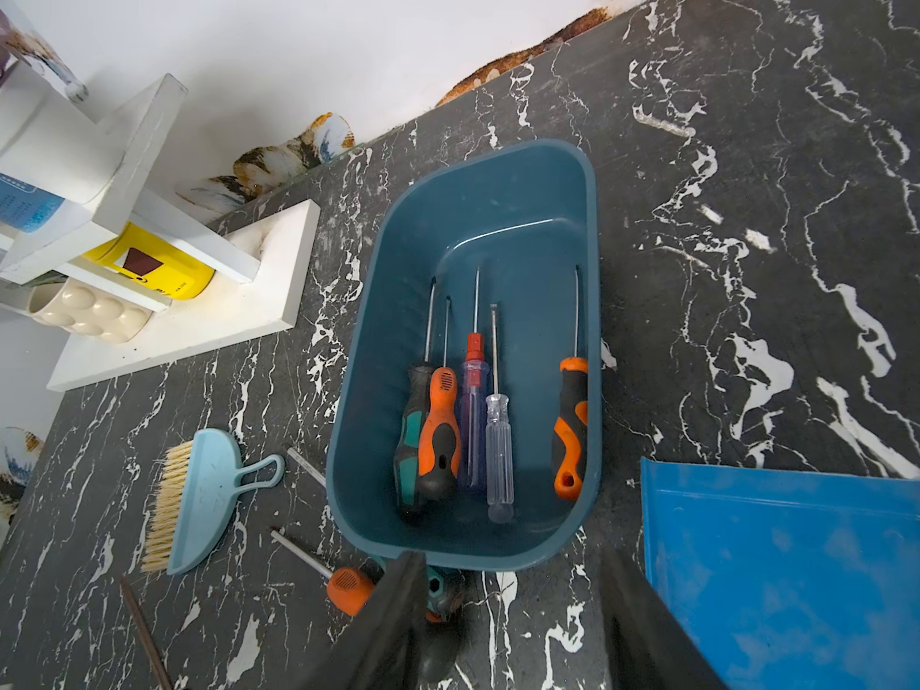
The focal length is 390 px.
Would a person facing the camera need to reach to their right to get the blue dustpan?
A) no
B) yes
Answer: A
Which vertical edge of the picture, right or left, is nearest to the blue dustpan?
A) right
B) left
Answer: A
